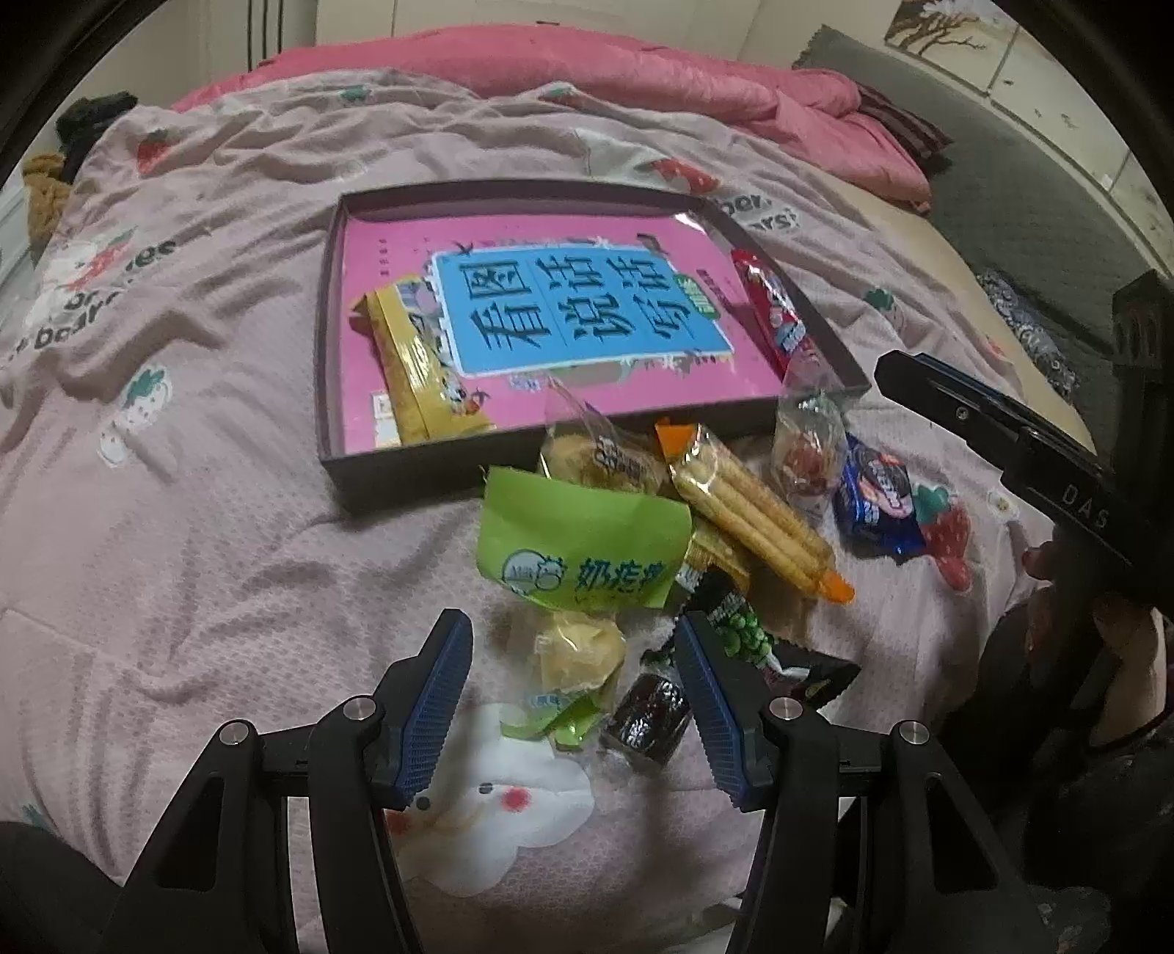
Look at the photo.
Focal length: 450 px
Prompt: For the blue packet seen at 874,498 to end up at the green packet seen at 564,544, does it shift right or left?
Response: left

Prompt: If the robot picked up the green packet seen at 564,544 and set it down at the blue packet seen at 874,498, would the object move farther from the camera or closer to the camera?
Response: farther

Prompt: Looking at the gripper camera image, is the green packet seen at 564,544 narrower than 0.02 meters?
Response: no

